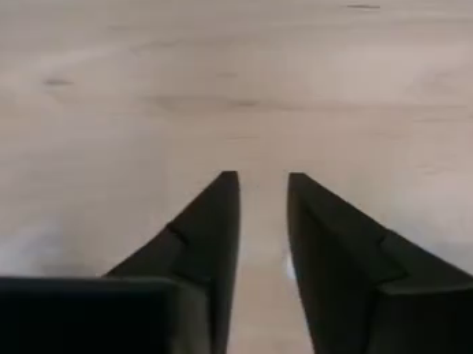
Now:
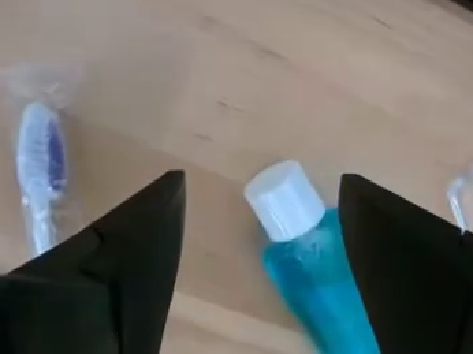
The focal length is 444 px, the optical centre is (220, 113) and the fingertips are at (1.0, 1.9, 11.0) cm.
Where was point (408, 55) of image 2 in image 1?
[410, 29]
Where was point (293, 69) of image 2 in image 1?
[282, 107]
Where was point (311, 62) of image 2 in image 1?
[299, 90]
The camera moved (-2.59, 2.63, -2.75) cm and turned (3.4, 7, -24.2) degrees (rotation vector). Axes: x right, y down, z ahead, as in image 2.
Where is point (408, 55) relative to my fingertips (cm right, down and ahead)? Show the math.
In image 1: (410, 29)
Lens distortion: small
Without the rotation = (410, 29) rotated by (-3.4, -7, 24.2) degrees = (361, 128)
Shift in y = 128 − 55 = 73 px
Pixels from centre = 128 − 113 = 15 px
Depth = (focal length × move down − pixels from centre × move ahead) / shift = (444 × 2.63 − 15 × (-2.75)) / 73 = (1167.72 − (-41.25)) / 73 = 1208.97 / 73 = 16.6 cm
Right of the camera = (x − centre x) × depth / focal length = (408 − 220) × 16.6 / 444 = 7.0 cm
Down from the camera = (y − centre y) × depth / focal length = (55 − 113) × 16.6 / 444 = -2.2 cm
Offset = (right, down, depth) − fingertips = (7.0, -2.2, 16.6) − (1.0, 1.9, 11.0) = (6.0, -4.1, 5.6) cm
Would the fingertips close on that exact spot? no
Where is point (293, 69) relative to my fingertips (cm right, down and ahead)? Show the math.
In image 1: (282, 107)
Lens distortion: small
Without the rotation = (282, 107) rotated by (-3.4, -7, 24.2) degrees = (221, 147)
Shift in y = 147 − 69 = 78 px
Pixels from centre = 147 − 113 = 34 px
Depth = (focal length × move down − pixels from centre × move ahead) / shift = (444 × 2.63 − 34 × (-2.75)) / 78 = (1167.72 − (-93.5)) / 78 = 1261.22 / 78 = 16.2 cm
Right of the camera = (x − centre x) × depth / focal length = (293 − 220) × 16.2 / 444 = 2.7 cm
Down from the camera = (y − centre y) × depth / focal length = (69 − 113) × 16.2 / 444 = -1.6 cm
Offset = (right, down, depth) − fingertips = (2.7, -1.6, 16.2) − (1.0, 1.9, 11.0) = (1.7, -3.5, 5.2) cm
Would the fingertips close on that exact spot? no
